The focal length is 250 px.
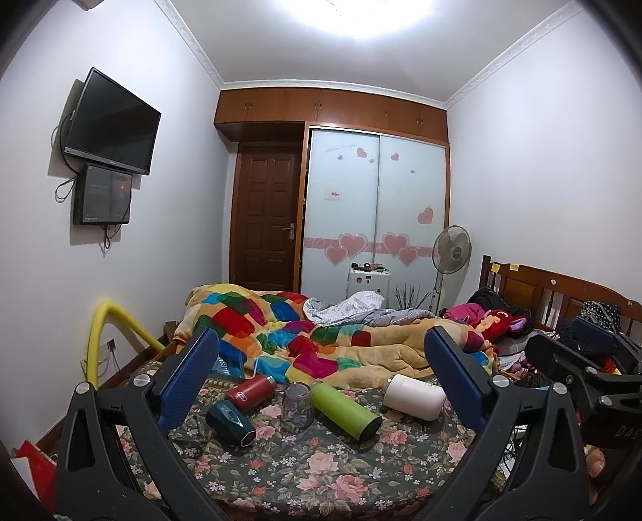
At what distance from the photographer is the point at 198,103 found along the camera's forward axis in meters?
1.78

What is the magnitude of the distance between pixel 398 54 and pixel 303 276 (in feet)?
7.69

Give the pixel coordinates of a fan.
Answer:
[454,253]

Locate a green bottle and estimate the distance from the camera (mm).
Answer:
[345,410], 433 mm

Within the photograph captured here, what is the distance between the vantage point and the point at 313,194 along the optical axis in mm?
2411

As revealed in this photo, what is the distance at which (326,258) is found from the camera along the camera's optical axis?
8.136 ft

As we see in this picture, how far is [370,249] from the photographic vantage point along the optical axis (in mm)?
2464

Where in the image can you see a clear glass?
(298, 405)

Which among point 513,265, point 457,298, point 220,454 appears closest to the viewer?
point 220,454

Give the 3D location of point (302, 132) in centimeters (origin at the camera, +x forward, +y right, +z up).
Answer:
(254.2, -22.0, 143.4)

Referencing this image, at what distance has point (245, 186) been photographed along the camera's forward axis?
2975 mm

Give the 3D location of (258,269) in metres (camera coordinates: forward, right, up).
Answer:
(3.094, -0.813, -0.146)

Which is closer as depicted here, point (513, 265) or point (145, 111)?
point (145, 111)

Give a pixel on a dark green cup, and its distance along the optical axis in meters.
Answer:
(231, 423), 0.363 meters

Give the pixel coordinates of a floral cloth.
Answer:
[305,477]

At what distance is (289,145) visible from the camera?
291.7cm

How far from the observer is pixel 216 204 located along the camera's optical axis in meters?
2.73

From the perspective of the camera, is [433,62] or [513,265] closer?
[513,265]

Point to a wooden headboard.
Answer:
(562,293)

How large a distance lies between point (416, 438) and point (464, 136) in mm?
2575

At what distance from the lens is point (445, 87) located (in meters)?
1.87

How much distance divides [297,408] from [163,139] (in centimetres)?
191.9

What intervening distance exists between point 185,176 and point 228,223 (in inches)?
46.36
